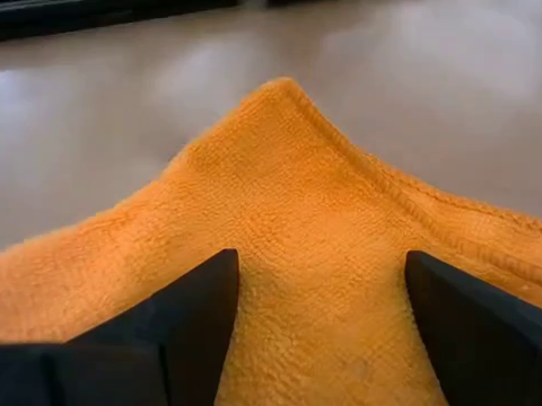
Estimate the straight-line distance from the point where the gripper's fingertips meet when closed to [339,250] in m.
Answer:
0.01

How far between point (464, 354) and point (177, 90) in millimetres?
178

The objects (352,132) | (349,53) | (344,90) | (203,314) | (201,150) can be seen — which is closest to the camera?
(203,314)

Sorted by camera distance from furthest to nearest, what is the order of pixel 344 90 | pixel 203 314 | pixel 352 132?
1. pixel 344 90
2. pixel 352 132
3. pixel 203 314

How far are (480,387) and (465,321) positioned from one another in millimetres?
12

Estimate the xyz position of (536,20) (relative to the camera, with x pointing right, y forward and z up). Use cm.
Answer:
(18.0, 23.4, 12.4)

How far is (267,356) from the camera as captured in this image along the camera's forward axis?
97 millimetres

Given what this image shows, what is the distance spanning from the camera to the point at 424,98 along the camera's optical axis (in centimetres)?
17.6

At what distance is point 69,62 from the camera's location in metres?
0.23

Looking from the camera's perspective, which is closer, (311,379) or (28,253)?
(311,379)

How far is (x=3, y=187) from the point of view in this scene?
0.15 metres

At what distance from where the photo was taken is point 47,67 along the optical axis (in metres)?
0.23

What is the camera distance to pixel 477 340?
0.229 ft

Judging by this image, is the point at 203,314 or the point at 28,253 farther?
the point at 28,253

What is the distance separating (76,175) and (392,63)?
0.17 m

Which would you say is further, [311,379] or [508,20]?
[508,20]

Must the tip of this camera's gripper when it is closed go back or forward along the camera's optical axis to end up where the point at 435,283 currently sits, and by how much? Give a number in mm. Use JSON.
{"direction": "back", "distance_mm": 23}

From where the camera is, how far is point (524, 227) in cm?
11.4

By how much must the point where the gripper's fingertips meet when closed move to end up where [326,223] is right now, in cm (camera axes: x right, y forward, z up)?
(0.1, 1.7, 1.2)

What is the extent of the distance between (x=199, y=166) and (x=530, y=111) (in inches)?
5.97

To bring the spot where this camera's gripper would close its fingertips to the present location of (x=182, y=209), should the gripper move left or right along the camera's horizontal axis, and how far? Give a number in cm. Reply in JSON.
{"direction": "left", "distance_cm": 4.8}

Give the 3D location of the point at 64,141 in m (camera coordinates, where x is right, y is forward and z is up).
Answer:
(-0.093, 0.171, 0.028)

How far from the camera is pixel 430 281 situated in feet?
0.29

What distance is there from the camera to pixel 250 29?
0.25 m

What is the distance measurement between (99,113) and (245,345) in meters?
0.14

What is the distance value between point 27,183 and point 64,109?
5.6cm

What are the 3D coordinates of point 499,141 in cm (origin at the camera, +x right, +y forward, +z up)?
(9.6, 14.8, 2.6)
